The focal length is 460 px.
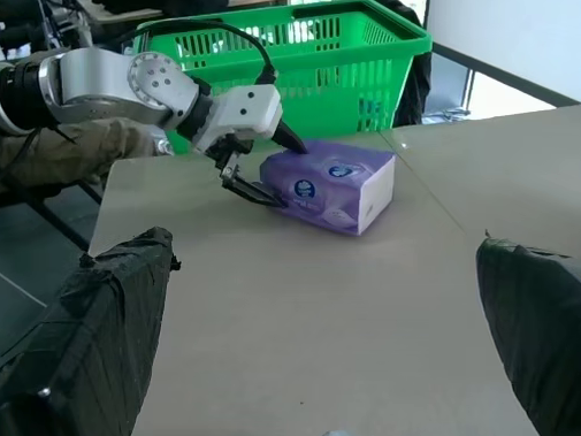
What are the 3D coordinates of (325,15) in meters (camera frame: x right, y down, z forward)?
(0.063, -0.369, 0.824)

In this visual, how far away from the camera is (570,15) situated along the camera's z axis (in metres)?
0.955

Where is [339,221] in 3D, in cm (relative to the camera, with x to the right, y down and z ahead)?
(4.8, 0.4, 44.6)

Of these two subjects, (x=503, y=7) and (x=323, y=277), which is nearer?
(x=323, y=277)

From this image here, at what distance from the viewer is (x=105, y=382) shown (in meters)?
0.065

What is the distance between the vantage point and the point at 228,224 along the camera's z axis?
0.496 metres

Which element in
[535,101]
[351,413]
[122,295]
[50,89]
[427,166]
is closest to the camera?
[122,295]

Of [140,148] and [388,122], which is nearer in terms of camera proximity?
[388,122]

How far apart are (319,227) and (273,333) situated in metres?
0.152

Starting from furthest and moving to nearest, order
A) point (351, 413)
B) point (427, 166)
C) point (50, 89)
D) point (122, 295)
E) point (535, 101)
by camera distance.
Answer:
1. point (535, 101)
2. point (427, 166)
3. point (50, 89)
4. point (351, 413)
5. point (122, 295)

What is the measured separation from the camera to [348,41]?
0.849 meters

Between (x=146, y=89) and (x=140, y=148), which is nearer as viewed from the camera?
(x=146, y=89)

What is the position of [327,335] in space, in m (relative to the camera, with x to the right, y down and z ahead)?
(0.029, 0.094, 0.363)

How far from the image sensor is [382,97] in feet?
2.118

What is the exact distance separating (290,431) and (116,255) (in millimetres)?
252

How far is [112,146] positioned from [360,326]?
999mm

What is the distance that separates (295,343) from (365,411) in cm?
7.7

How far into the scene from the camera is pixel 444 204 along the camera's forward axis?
50.9cm

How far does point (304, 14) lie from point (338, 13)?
0.209 feet

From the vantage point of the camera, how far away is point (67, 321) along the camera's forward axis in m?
0.061

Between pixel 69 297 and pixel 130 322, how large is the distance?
1.2 cm

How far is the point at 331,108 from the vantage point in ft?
2.117

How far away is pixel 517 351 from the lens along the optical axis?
8.5 cm
